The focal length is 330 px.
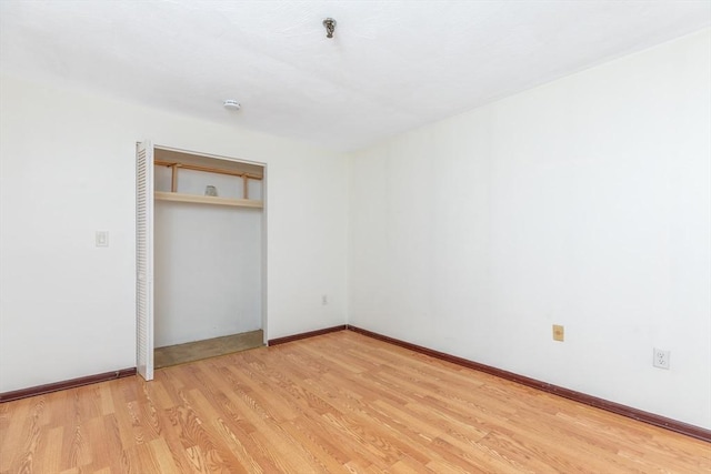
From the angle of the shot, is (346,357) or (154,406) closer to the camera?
(154,406)

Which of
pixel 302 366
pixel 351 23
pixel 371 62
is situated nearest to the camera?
pixel 351 23

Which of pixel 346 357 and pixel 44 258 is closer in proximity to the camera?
pixel 44 258

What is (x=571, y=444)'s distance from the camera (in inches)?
70.7

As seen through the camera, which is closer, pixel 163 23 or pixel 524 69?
pixel 163 23

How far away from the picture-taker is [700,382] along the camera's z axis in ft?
6.08

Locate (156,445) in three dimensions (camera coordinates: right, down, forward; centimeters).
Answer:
(-108, 114, 180)

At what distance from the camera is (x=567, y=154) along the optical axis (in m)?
2.37

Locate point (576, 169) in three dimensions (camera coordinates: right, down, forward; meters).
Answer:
(1.55, -0.48, 2.32)

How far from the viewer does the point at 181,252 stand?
3.63m

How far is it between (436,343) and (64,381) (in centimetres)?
308

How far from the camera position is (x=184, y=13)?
1685 mm

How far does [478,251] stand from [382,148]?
1.68m

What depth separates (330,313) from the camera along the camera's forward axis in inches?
164

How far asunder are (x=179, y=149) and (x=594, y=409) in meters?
3.85

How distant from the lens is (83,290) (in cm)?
262

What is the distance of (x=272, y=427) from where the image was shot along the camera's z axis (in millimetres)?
1975

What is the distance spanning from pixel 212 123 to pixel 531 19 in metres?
2.77

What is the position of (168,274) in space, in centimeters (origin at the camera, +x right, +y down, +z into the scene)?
(-201, 41, 355)

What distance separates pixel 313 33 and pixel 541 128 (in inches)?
70.5

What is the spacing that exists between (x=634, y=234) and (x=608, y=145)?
1.98 feet

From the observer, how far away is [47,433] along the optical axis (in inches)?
75.8

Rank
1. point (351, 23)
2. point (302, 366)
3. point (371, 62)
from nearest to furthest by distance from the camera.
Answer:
point (351, 23), point (371, 62), point (302, 366)
